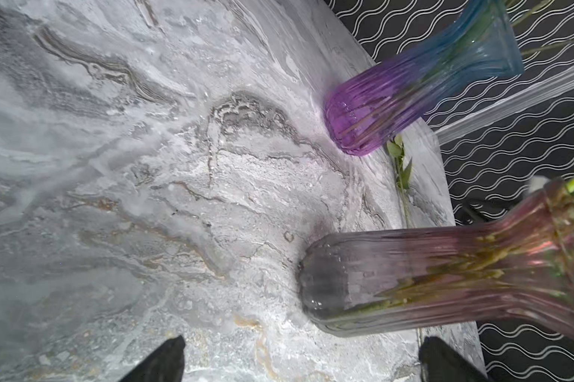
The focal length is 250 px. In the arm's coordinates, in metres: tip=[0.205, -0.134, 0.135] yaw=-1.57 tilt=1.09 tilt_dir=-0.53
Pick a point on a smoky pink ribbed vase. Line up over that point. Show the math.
Smoky pink ribbed vase: at (518, 266)
Where the gripper would land: (183, 339)
Gap right in the picture ≈ 0.116 m
Gap up in the picture ≈ 0.038 m
Picture right, in the arm's axes = (cos(yaw), sin(yaw)) = (cos(-1.57), sin(-1.57)) = (0.001, -1.000)
Picture up, in the arm's axes = (-sin(yaw), cos(yaw)) = (1.000, 0.001)
Move = gap right × picture right + gap up × picture up = 0.116 × (0.001, -1.000) + 0.038 × (1.000, 0.001) = (0.038, -0.116) m
Goal = tip + move = (0.205, -0.134) + (0.038, -0.116) = (0.243, -0.250) m
Length of the move = √(0.038² + (-0.116)²) = 0.122 m
Lined up already (within 0.02 m)? 0.122 ≥ 0.02, so no
